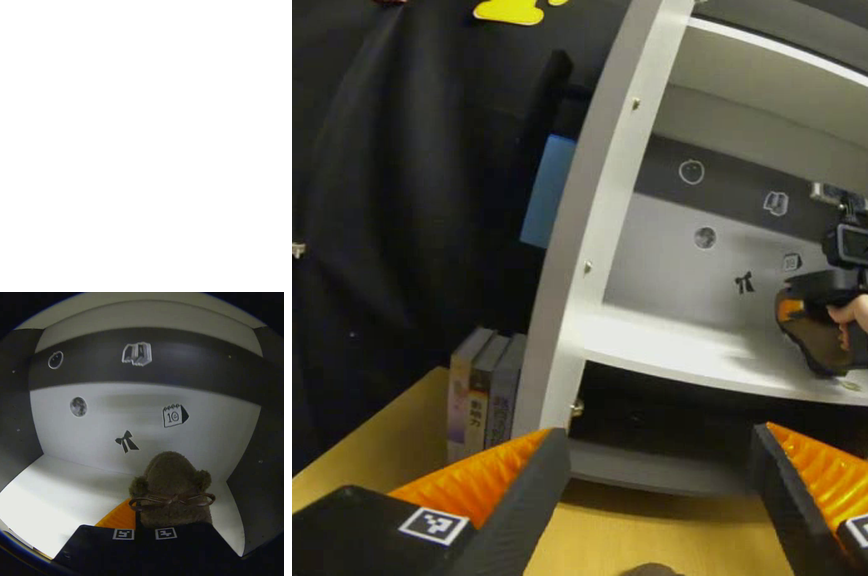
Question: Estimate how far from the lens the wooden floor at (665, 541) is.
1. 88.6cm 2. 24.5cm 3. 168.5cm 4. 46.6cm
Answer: 4. 46.6cm

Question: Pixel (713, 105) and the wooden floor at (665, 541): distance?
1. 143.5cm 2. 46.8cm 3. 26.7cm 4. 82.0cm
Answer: 4. 82.0cm

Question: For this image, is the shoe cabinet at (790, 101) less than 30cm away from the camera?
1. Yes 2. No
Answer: 2. No

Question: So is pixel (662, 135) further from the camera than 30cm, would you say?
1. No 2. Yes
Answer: 2. Yes

